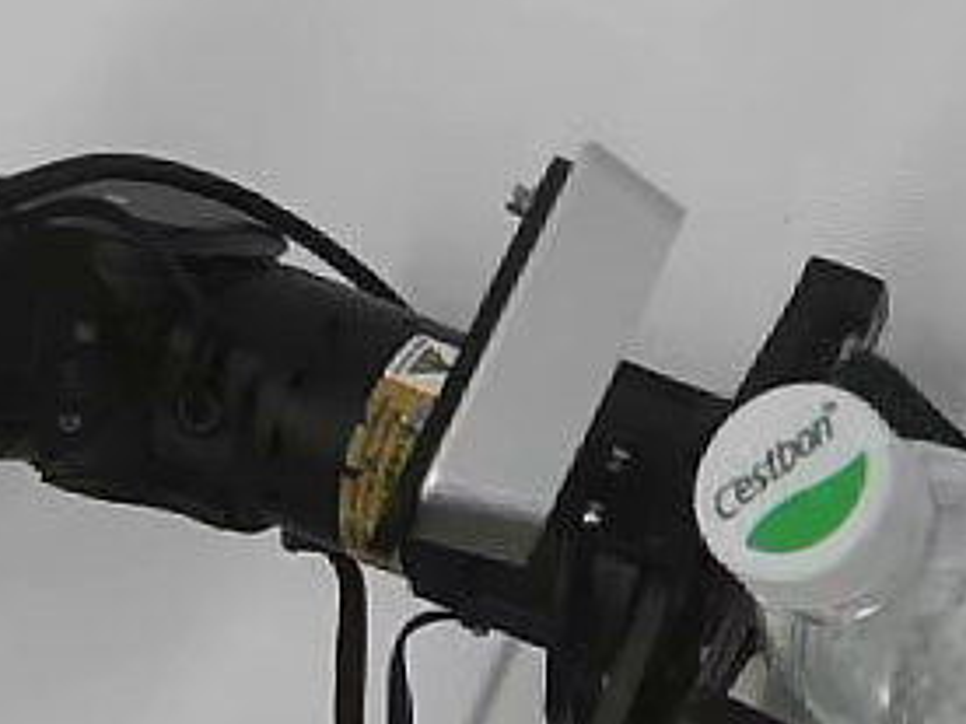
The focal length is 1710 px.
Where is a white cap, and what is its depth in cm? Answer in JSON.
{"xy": [813, 505], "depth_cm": 25.2}
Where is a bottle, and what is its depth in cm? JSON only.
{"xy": [946, 634], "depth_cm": 29.5}
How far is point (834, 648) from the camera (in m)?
0.29
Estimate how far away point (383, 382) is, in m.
0.37
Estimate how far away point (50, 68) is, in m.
0.61
